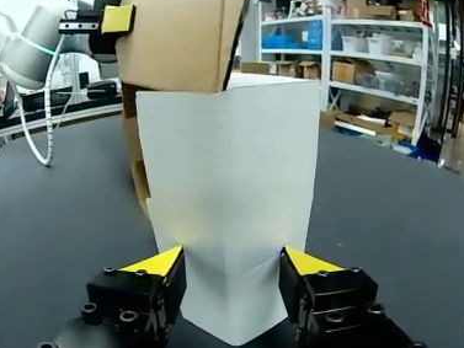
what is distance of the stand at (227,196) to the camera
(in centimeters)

8.5

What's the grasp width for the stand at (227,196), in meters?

0.075

